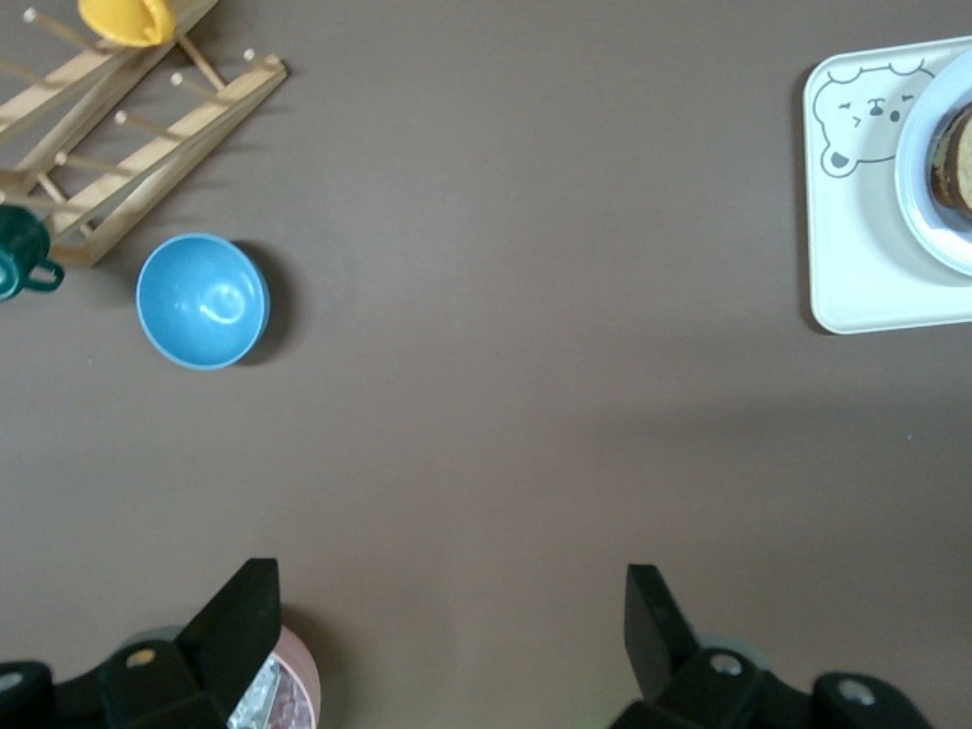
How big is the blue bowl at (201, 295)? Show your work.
True size ≈ 13.3 cm
Opposite edges: (153, 254), (249, 350)
Size in the image = √((249 − 153)² + (350 − 254)²) = 136 px
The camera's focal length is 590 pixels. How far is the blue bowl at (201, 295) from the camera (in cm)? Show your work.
Depth = focal length × true size ÷ size in the image = 590 × 13.3 ÷ 136 = 57.7 cm
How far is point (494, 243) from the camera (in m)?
0.61
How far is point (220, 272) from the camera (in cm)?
61.3
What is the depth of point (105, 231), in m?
0.62
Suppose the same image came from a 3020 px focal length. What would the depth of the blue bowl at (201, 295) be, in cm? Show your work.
Depth = focal length × true size ÷ size in the image = 3020 × 13.3 ÷ 136 = 295.3 cm
